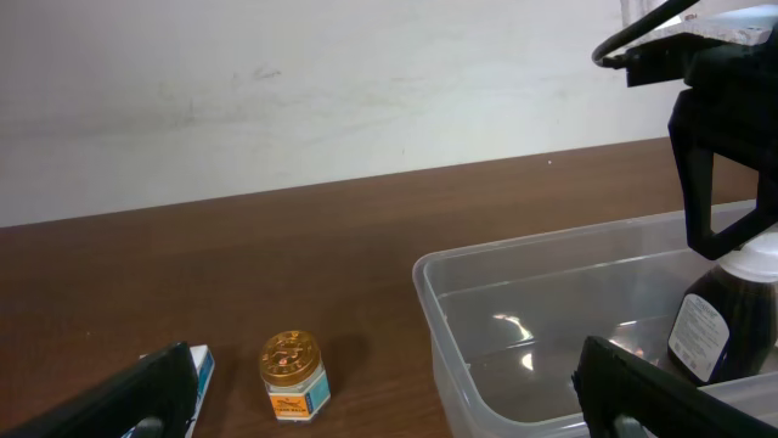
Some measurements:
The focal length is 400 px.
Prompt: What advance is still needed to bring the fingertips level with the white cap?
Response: 117 mm

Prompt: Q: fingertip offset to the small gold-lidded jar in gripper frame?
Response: left 60 mm, down 121 mm and forward 109 mm

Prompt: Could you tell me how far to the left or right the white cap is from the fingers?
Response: right 203 mm

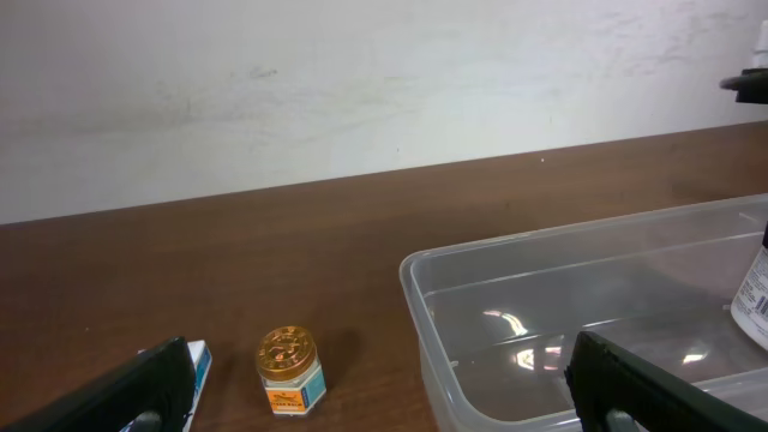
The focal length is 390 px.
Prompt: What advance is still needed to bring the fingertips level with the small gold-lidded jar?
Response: 111 mm

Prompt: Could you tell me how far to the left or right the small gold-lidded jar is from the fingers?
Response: left 61 mm

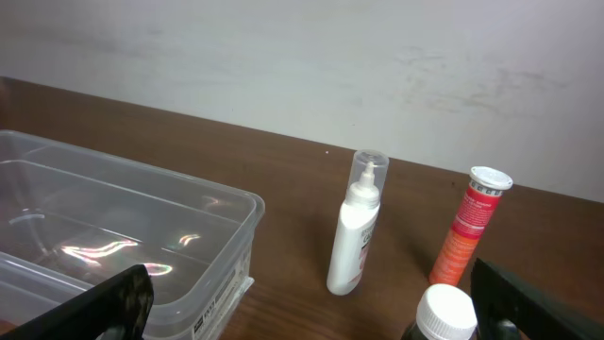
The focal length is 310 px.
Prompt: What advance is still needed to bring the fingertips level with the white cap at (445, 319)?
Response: 45 mm

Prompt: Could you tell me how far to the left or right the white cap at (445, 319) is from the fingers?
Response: right 79 mm

